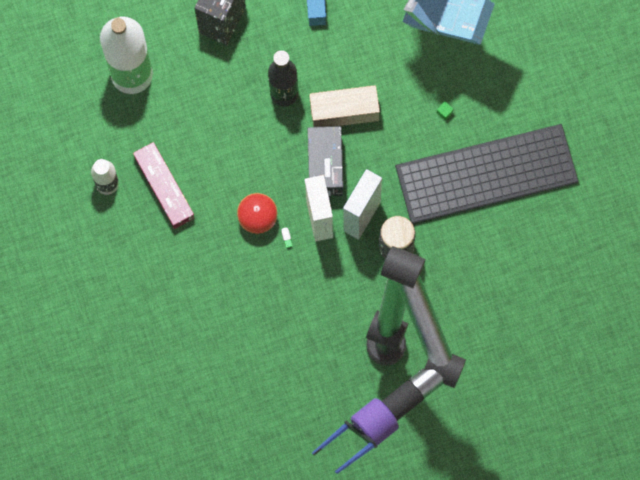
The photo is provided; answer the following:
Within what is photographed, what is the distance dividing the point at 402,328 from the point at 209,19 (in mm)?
772

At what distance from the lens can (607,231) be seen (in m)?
5.043

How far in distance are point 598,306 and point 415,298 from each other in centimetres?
57.5

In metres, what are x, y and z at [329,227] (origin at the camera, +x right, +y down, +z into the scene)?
(0.019, -0.025, 4.959)

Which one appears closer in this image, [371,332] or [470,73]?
[371,332]

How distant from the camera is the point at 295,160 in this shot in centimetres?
508.9

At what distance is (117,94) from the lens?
5128mm

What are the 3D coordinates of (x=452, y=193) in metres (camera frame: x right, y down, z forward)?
(0.273, -0.096, 5.050)

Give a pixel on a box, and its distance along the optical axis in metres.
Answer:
(362, 204), 4.870 metres

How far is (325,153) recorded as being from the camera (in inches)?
197.54

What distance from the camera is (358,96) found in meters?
5.054

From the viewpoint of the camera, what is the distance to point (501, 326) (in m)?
4.997

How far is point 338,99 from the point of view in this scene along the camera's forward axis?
198.95 inches

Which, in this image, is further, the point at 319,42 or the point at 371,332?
the point at 319,42

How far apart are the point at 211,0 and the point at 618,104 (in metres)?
0.876

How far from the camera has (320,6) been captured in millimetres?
5117

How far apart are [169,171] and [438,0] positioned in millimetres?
656
